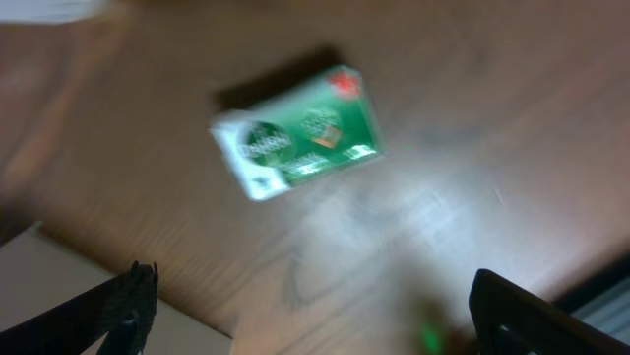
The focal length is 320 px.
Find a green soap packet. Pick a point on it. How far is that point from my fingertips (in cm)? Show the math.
Where the fingertips would meet: pixel (311, 293), depth ≈ 9.5 cm
Green soap packet: pixel (302, 136), depth ≈ 18.3 cm
Ahead = object depth - fingertip depth = 18.3 - 9.5 = 8.8 cm
Right of the fingertips ≈ -0.5 cm
Down from the fingertips ≈ -5.7 cm
Total distance = √(ahead² + right² + down²) = √(8.8² + (-0.5)² + (-5.7)²) = 10.5 cm
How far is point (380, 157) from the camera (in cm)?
22.0
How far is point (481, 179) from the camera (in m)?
0.228
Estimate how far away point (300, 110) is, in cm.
17.8
